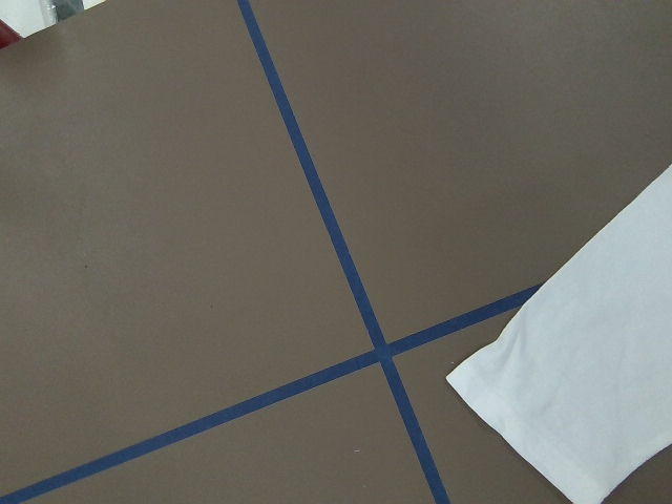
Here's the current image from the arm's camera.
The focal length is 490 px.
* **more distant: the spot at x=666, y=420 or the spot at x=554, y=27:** The spot at x=554, y=27.
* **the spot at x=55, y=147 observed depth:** 44.3 centimetres.
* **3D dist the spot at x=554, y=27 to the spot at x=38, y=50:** 47.1 centimetres.
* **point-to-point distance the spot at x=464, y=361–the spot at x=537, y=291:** 7.7 centimetres.
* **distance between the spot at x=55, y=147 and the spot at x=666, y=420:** 54.6 centimetres.
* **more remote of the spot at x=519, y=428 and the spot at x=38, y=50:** The spot at x=38, y=50.
